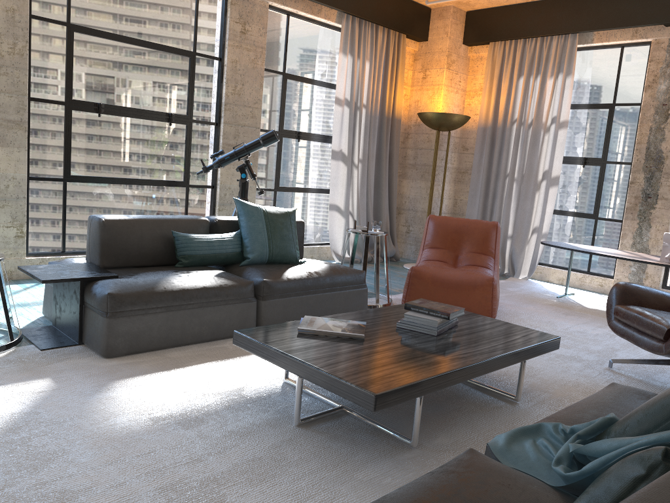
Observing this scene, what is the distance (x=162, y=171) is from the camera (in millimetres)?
5464

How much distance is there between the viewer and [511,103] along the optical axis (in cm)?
691

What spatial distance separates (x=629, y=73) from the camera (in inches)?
245

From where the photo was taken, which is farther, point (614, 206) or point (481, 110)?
point (481, 110)

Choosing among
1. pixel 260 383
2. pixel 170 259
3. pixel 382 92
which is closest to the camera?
pixel 260 383

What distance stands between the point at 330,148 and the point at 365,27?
1.43m

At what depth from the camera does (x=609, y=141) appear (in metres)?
6.40

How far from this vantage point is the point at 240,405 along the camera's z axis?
263 cm

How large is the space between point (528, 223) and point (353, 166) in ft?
7.00

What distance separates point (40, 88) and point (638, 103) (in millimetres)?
5795

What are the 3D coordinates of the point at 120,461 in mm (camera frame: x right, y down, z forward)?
(-770, 751, 2078)

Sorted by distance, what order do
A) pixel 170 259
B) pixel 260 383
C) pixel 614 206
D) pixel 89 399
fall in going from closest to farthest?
1. pixel 89 399
2. pixel 260 383
3. pixel 170 259
4. pixel 614 206

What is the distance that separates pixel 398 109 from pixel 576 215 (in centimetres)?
248

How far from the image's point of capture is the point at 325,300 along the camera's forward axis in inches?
162

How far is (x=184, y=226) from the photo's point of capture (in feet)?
12.9

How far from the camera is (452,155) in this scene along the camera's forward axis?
7.62 m

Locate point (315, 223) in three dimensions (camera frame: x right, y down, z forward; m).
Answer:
(-0.24, -0.33, 6.93)

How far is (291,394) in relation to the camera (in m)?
2.80

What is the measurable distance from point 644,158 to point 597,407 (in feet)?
16.3

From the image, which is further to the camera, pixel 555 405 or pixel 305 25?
pixel 305 25

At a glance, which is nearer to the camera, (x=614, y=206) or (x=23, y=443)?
(x=23, y=443)

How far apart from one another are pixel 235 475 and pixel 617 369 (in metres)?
2.71

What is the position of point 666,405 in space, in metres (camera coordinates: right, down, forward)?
(0.78, 0.36, 1.36)
